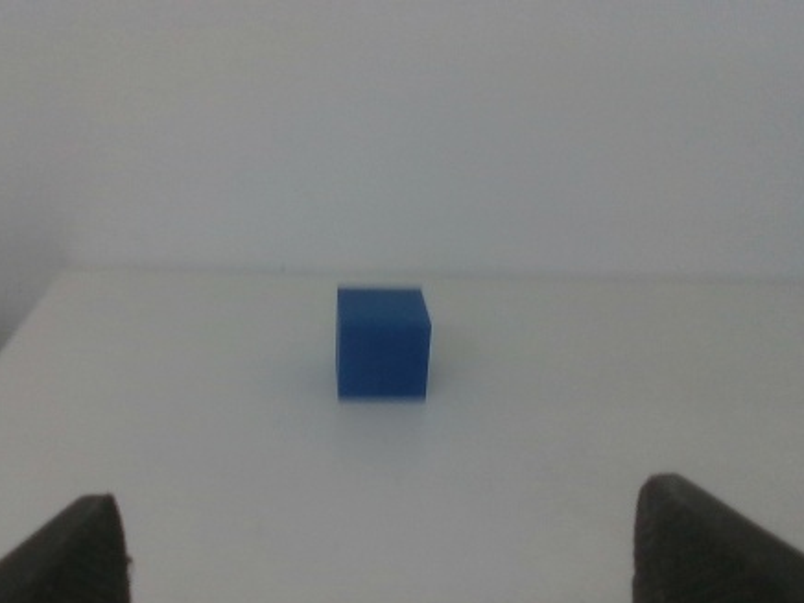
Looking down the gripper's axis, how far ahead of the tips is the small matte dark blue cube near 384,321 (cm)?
Roughly 33.8 cm
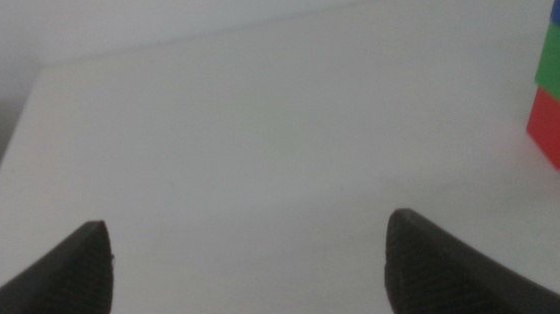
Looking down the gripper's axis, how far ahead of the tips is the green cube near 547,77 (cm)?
Roughly 22.1 cm
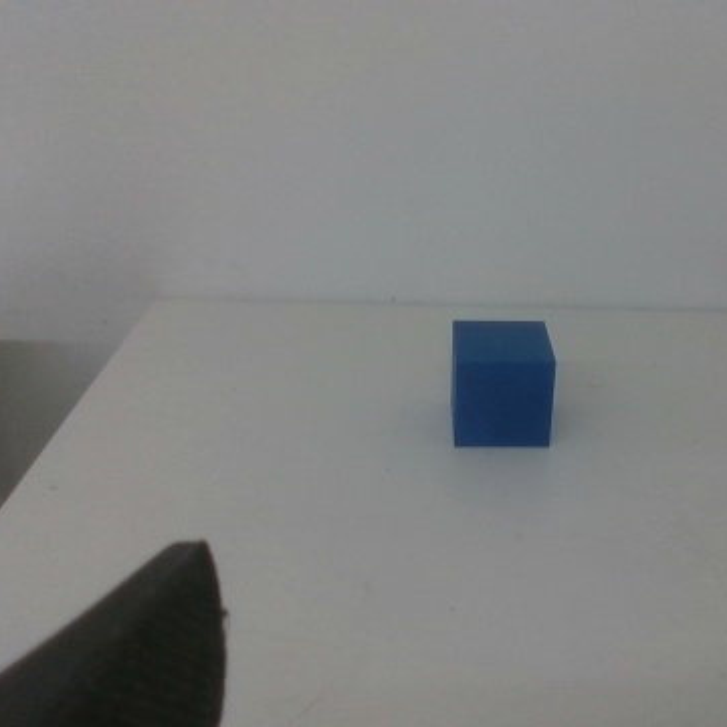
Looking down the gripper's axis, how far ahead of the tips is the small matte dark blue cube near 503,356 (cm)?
Roughly 34.1 cm
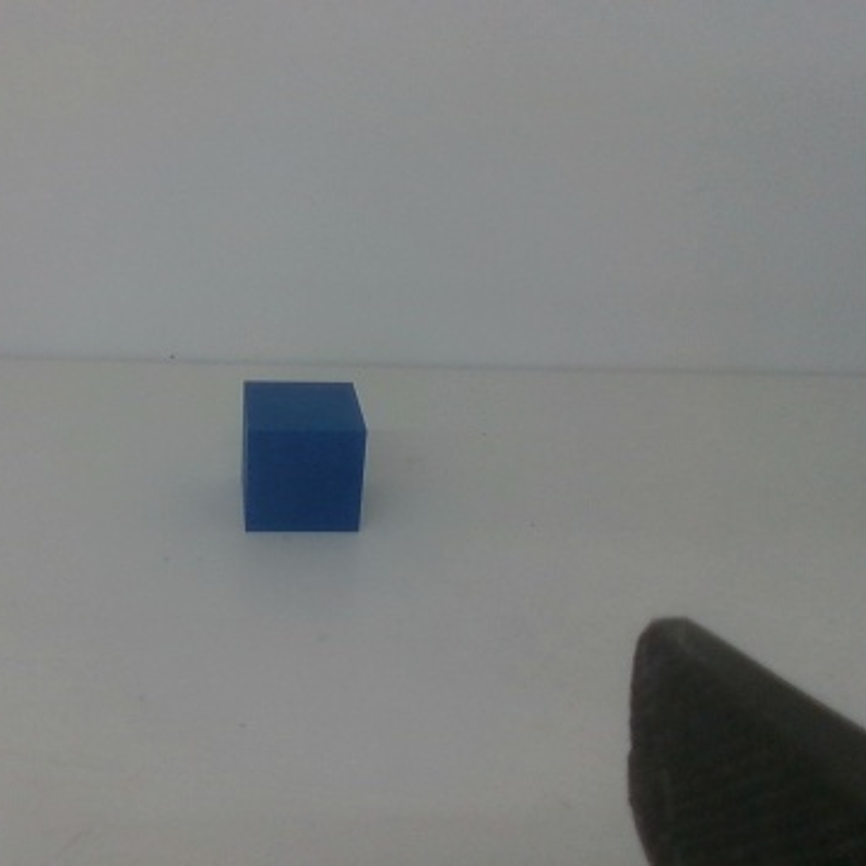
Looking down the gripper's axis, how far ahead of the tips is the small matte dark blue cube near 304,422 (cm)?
Roughly 34.4 cm
